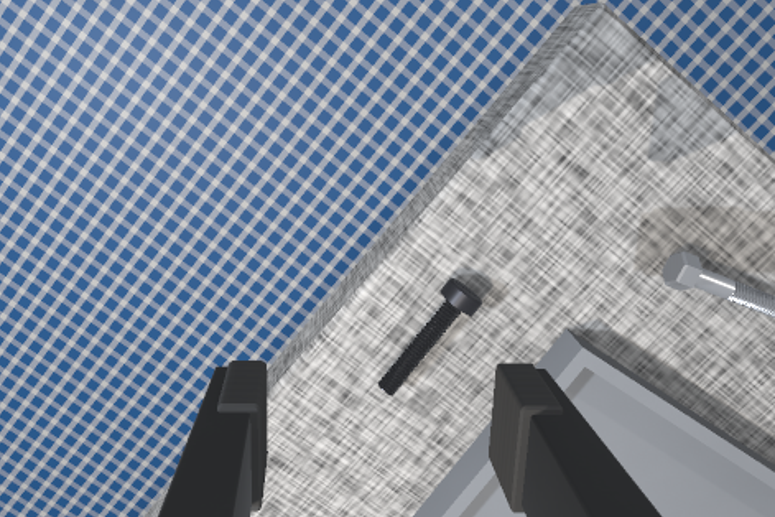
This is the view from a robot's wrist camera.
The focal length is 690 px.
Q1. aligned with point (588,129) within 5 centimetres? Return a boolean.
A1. false

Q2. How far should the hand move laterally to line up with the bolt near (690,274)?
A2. It comes to 12.4 centimetres to the right.

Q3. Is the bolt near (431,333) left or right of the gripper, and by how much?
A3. 3.1 centimetres to the right, approximately.

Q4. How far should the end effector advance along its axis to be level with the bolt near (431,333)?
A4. Roughly 11.3 centimetres.

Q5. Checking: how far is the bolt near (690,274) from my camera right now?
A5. 25.3 centimetres from the camera.

